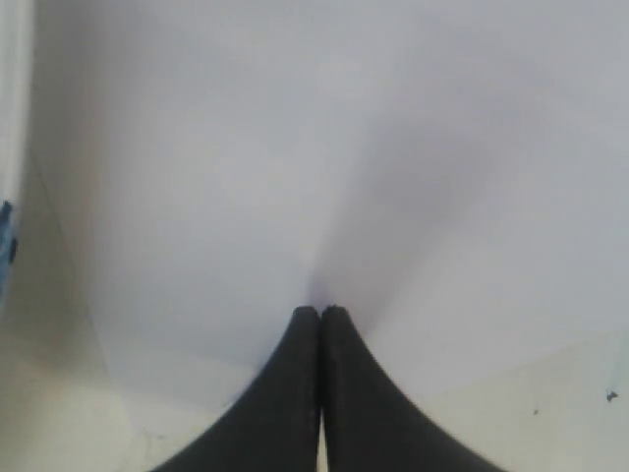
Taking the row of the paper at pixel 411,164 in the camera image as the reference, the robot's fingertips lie below it.
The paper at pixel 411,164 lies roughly 0.05 meters from the fingertips.
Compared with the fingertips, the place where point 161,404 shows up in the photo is lower.
